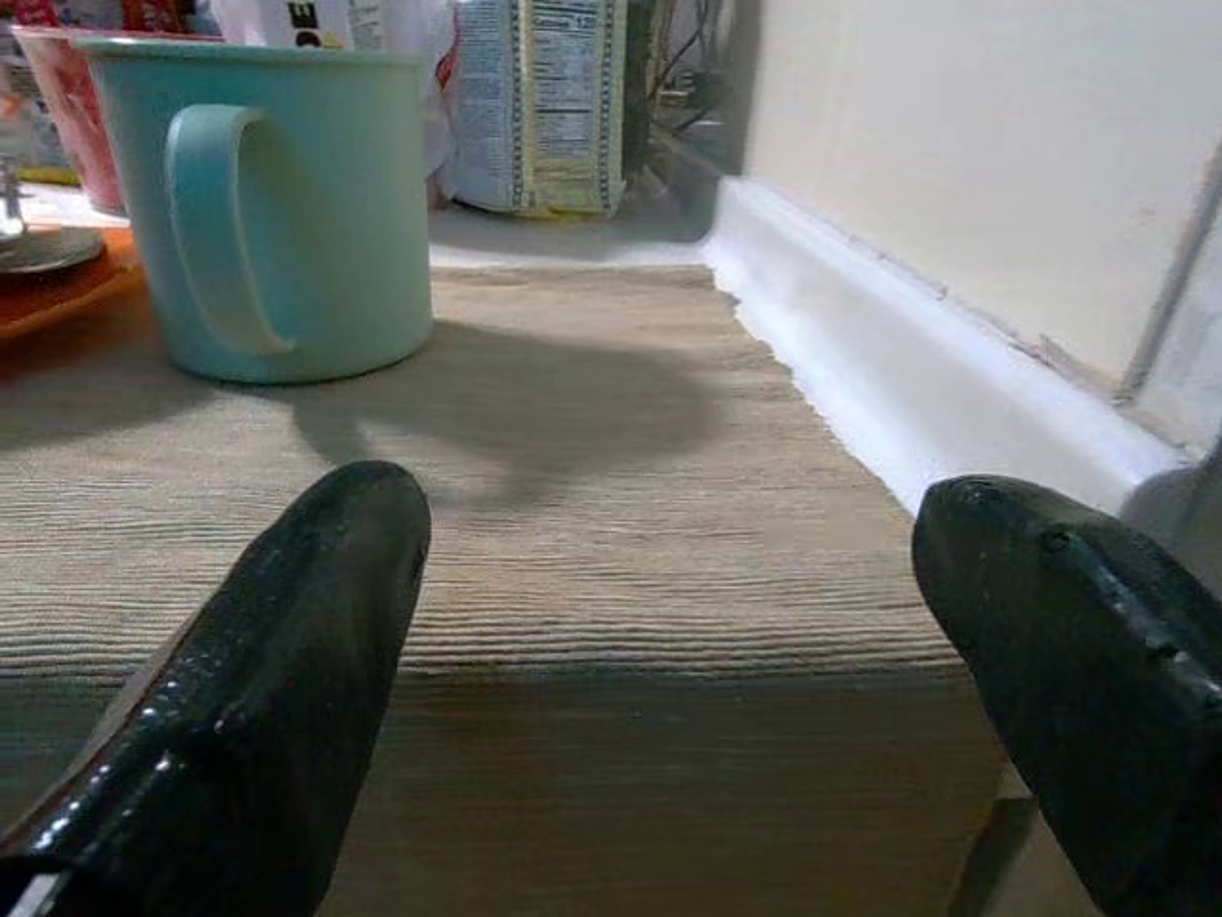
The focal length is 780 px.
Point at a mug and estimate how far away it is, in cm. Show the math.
Location: (268, 193)
Edges: (129, 215), (424, 201)
Apparent span = sqrt((424 - 129)^2 + (215 - 201)^2) = 295 px
Physical span ≈ 7.1 cm
Distance = focal length * physical span / apparent span = 780 * 7.1 / 295 = 18.8 cm
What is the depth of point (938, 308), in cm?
17.5
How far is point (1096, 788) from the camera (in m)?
0.07
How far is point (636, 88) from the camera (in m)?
0.45
